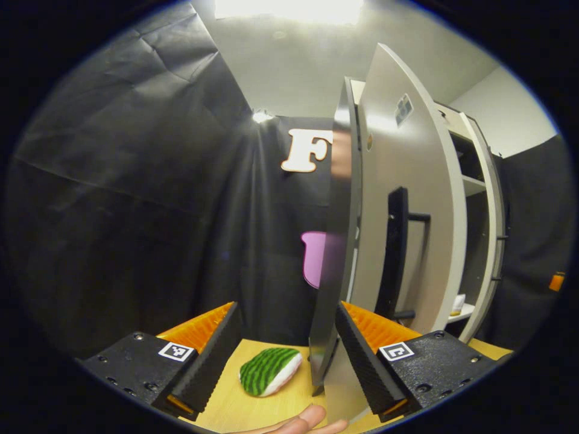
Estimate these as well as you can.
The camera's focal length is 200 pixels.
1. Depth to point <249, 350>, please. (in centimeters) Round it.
61 centimeters
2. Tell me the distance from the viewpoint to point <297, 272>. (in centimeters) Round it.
86 centimeters
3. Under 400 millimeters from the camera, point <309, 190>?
no
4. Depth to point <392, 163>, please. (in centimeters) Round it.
21 centimeters
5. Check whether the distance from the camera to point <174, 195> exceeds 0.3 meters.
yes
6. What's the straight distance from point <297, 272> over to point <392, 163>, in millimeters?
751 millimeters
